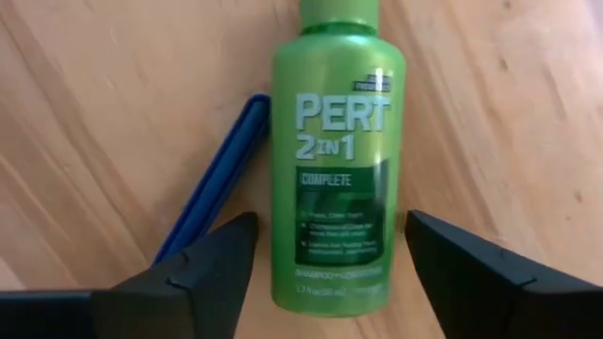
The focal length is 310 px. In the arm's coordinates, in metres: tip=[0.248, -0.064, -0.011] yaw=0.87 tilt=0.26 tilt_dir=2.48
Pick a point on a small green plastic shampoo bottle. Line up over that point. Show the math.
Small green plastic shampoo bottle: pixel (336, 152)
Where the gripper would land: (336, 220)
Error right in the picture ≈ -0.003 m
Error up in the picture ≈ 0.026 m
Picture right, in the arm's axes = (cos(yaw), sin(yaw)) = (cos(0.87), sin(0.87)) = (0.645, 0.764)
Picture up, in the arm's axes = (-sin(yaw), cos(yaw)) = (-0.764, 0.645)
Move = error right × picture right + error up × picture up = -0.003 × (0.645, 0.764) + 0.026 × (-0.764, 0.645) = (-0.022, 0.014) m
Target = tip + move = (0.248, -0.064) + (-0.022, 0.014) = (0.226, -0.050) m
Distance to move = √((-0.022)² + 0.014²) = 0.026 m
Lined up before moving (within 0.02 m)? 0.026 ≥ 0.02, so no
